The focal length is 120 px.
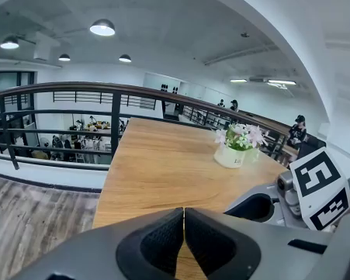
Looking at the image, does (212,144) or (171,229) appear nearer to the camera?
(171,229)

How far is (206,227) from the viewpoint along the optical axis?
0.068 meters

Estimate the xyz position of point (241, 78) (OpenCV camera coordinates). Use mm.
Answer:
(3511, -3431, 5439)

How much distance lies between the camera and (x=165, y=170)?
1.084ft

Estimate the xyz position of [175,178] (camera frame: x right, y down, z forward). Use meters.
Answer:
(-0.001, 0.103, 0.306)

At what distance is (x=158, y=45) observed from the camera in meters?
4.542

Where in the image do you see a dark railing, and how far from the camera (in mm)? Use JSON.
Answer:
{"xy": [112, 99], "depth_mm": 856}

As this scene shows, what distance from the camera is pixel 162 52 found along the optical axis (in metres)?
4.824

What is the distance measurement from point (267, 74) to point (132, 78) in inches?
252.06

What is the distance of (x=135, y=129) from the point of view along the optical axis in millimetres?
605

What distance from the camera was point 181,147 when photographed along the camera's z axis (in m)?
0.510

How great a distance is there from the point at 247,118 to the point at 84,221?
6.348 ft

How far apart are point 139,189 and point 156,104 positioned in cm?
629.6

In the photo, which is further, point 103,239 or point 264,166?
point 264,166

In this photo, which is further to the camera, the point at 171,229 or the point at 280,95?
the point at 280,95

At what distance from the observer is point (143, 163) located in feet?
1.092

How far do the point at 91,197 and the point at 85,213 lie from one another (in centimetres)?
19.0

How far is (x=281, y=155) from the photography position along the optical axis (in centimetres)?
179.9
